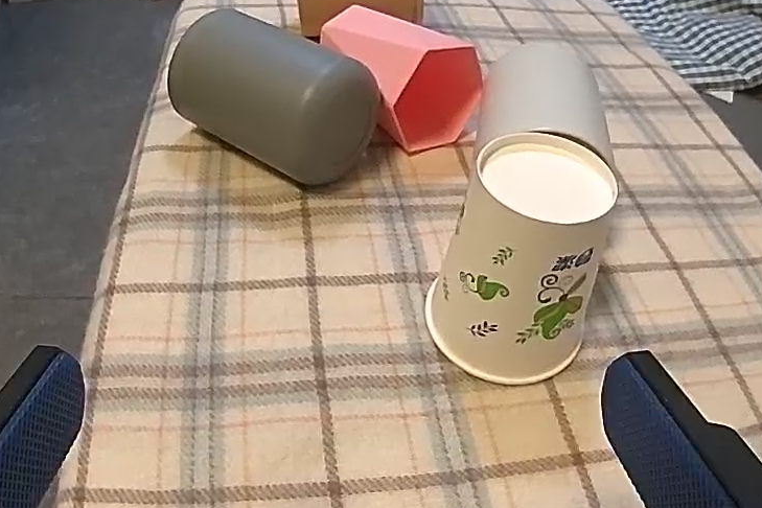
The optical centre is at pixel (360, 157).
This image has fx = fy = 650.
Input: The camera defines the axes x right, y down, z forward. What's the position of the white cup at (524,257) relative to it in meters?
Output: (0.063, 0.029, 0.215)
